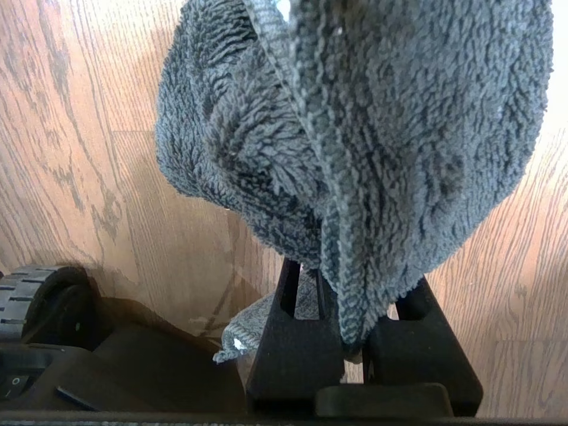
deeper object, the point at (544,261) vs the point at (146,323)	the point at (146,323)
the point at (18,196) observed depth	0.498 m
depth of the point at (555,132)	0.407 m
